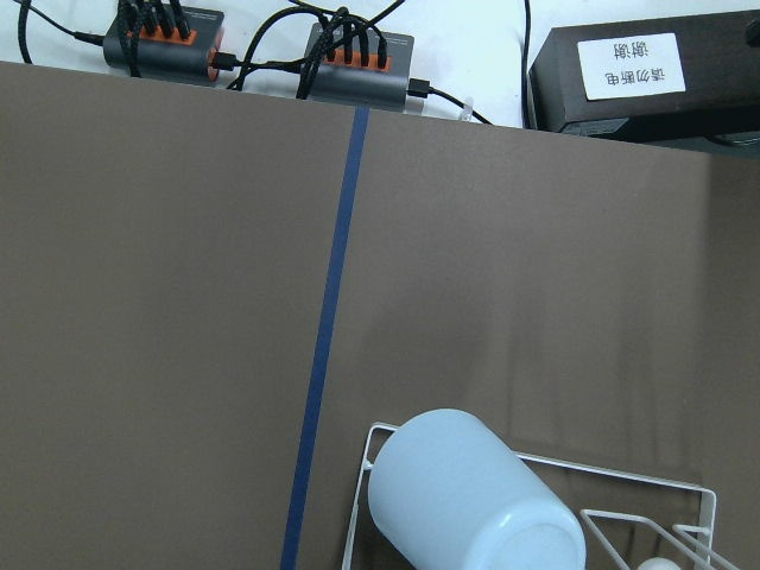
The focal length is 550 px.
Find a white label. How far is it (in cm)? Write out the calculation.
Pixel: (637, 65)
Edges: (582, 71), (679, 62)
Size in pixels = sqrt((679 - 582)^2 + (71 - 62)^2) = 97 px
Actual size: about 7.9 cm
Depth = focal length * actual size / size in pixels = 550 * 7.9 / 97 = 44.8 cm
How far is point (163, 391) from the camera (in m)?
0.372
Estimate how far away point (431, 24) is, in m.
0.513
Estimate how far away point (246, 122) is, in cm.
39.4
